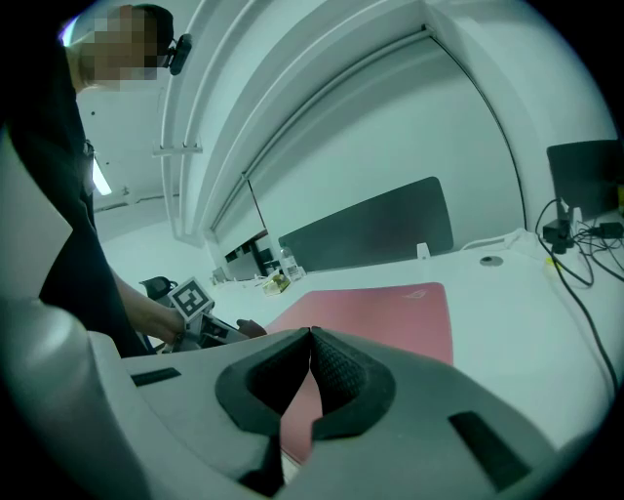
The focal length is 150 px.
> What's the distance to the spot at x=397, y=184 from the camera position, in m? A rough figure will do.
0.61 m
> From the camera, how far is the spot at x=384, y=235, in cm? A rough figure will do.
49 cm
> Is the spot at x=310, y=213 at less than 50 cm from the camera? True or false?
false
